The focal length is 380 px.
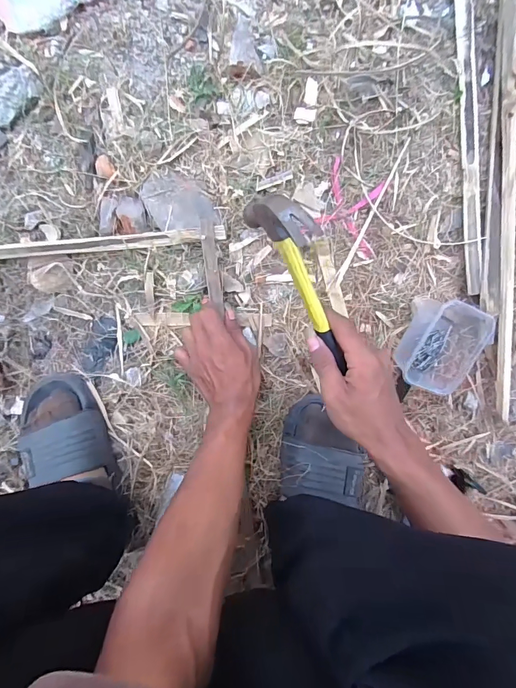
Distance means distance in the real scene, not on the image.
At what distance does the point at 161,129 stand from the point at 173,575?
17.96 inches

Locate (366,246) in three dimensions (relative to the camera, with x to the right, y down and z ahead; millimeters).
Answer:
(134, -120, 466)

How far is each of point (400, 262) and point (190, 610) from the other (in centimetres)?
41.3

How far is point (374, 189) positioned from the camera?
451mm

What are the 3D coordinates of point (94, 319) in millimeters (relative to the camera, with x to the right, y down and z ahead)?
(-211, -31, 490)

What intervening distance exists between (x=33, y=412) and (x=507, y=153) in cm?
65.0

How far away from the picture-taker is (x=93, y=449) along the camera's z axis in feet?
1.594

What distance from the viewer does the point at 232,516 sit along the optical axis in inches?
13.23

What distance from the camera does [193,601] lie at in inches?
10.72

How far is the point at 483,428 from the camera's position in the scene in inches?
20.02

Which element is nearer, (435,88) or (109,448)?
(435,88)

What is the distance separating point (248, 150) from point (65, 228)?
0.240 metres

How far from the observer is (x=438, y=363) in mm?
485

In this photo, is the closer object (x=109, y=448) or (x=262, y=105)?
(x=262, y=105)

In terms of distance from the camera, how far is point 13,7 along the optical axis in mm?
432

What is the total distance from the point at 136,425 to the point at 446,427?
416 mm

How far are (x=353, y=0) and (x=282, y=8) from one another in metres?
0.080

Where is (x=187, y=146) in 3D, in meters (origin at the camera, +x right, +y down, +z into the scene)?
(-0.084, -0.233, 0.447)

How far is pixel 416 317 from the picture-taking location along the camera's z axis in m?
0.461

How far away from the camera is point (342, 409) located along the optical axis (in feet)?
1.131

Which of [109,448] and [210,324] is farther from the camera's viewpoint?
[109,448]
